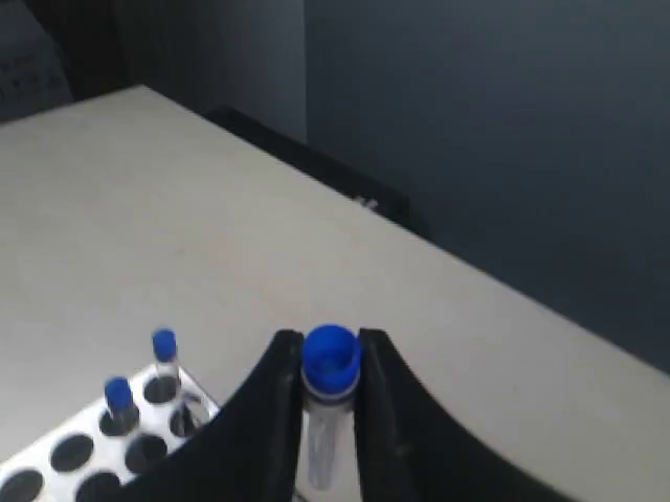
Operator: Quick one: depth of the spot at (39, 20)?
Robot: Around 1.361 m
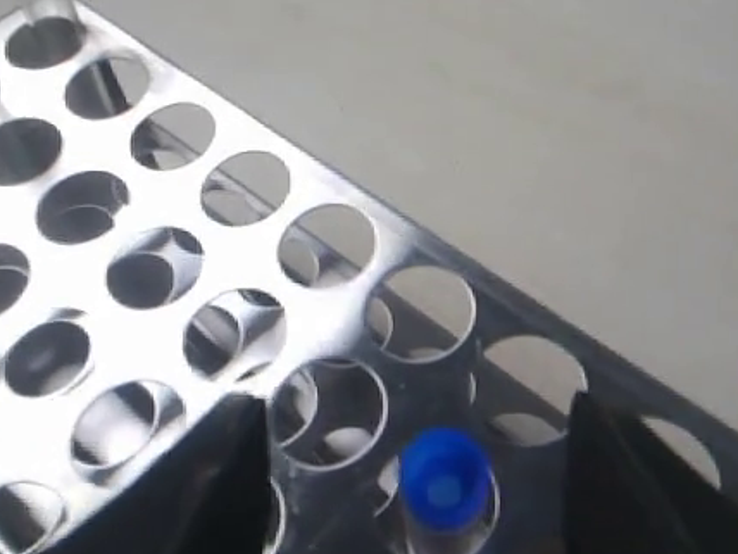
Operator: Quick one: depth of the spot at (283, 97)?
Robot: Around 0.331 m
